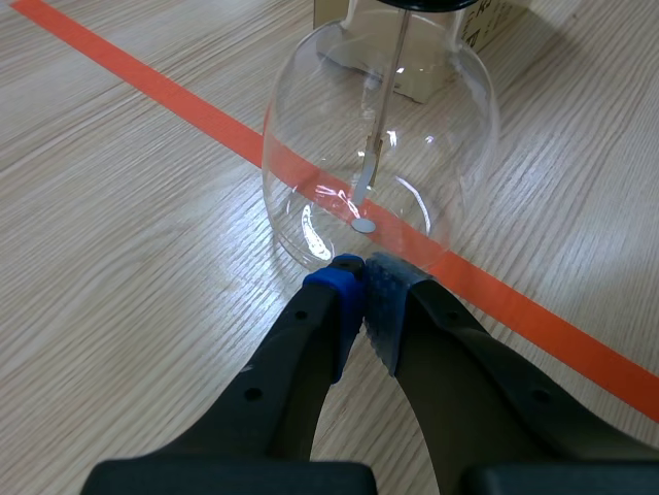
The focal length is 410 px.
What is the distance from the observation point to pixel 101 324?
17.2 centimetres

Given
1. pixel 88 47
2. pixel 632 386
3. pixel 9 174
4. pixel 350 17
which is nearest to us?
pixel 350 17

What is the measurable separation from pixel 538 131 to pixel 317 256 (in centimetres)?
17.6

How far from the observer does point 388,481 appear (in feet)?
0.486

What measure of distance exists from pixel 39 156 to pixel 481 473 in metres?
0.261

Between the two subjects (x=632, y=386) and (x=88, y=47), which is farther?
(x=88, y=47)

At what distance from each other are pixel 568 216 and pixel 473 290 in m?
0.079

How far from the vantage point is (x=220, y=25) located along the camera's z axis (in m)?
0.296

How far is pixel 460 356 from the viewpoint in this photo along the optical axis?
0.081m

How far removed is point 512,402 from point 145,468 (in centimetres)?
5.4

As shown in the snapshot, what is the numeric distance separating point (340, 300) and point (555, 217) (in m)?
0.169

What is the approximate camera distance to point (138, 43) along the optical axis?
0.279 meters

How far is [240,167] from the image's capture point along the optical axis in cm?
22.4

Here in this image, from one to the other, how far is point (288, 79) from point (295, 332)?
9.8cm

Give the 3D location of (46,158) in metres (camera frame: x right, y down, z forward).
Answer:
(-0.156, -0.053, 0.219)

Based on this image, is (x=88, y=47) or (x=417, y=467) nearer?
(x=417, y=467)

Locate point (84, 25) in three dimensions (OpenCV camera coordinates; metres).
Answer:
(-0.178, -0.165, 0.287)

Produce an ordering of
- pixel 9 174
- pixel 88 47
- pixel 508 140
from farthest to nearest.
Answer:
pixel 88 47 > pixel 508 140 > pixel 9 174

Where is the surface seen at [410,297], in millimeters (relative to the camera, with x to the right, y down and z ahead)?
(19, 10, 102)

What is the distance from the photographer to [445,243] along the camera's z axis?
205 mm

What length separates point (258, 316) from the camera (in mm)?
179

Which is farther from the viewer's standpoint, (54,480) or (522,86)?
(522,86)

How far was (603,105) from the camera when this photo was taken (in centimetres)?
27.8
